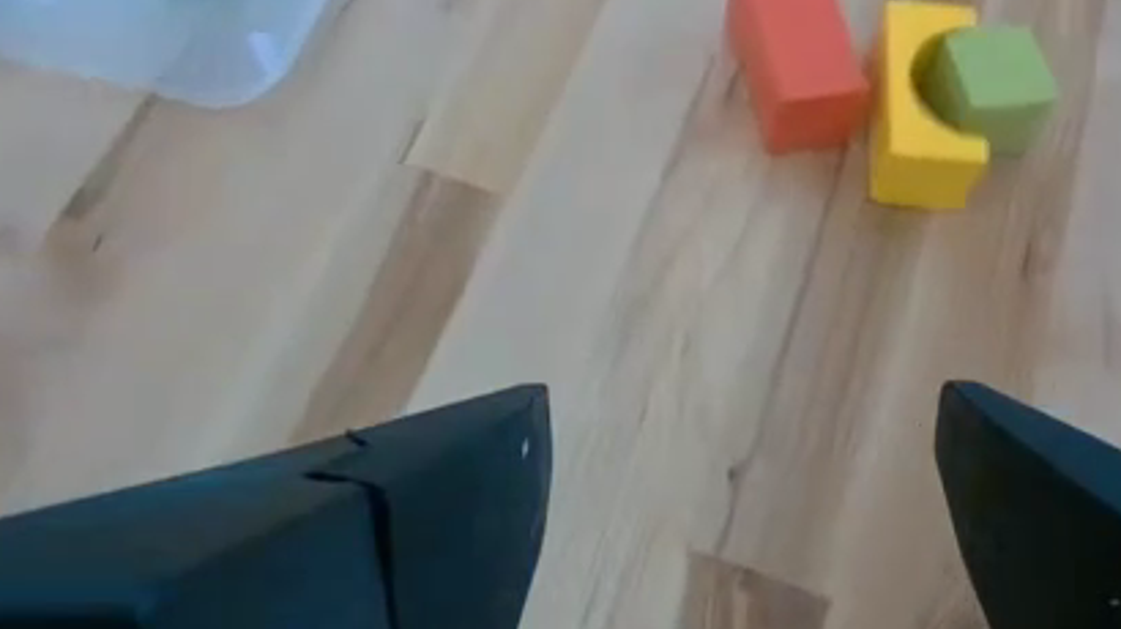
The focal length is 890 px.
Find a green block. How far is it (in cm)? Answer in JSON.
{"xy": [991, 86], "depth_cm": 27.7}
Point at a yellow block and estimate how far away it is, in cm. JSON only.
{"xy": [928, 157], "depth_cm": 26.8}
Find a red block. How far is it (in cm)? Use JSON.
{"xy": [797, 53], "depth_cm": 28.1}
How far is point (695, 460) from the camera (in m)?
0.257
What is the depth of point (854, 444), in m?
0.260
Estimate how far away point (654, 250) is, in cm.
28.4
